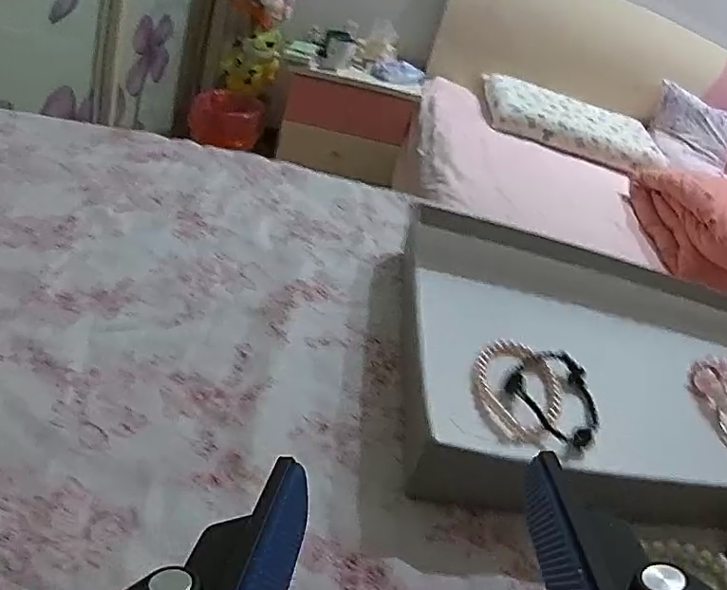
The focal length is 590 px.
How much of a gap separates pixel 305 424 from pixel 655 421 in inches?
7.77

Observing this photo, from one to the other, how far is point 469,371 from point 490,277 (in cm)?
10.0

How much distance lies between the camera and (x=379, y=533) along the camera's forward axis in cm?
20.5

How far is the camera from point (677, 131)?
2017mm

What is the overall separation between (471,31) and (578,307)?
1923mm

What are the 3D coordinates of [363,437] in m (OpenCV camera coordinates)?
(0.000, 0.060, 0.244)

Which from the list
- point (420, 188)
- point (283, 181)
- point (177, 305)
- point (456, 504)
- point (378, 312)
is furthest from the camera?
point (420, 188)

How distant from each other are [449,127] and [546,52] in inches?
27.51

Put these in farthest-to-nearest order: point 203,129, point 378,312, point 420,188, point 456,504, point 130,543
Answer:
point 203,129
point 420,188
point 378,312
point 456,504
point 130,543

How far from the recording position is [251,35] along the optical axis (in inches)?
77.01

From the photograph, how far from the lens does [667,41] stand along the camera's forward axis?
1943 mm

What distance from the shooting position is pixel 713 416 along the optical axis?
1.025 feet

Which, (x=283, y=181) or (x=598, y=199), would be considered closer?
(x=283, y=181)

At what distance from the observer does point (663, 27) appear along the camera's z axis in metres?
1.917

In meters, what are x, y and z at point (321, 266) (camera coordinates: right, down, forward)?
(-0.025, -0.017, 0.349)

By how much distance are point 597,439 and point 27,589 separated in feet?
0.860

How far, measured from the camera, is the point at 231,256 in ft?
1.096

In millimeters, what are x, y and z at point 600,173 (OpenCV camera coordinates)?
(744, -396, 1730)

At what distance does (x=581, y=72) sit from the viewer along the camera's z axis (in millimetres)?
2046

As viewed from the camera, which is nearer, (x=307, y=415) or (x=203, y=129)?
(x=307, y=415)

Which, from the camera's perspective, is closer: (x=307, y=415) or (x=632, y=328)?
(x=307, y=415)

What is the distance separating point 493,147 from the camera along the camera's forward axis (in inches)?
64.07

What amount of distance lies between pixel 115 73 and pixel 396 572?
1563 millimetres
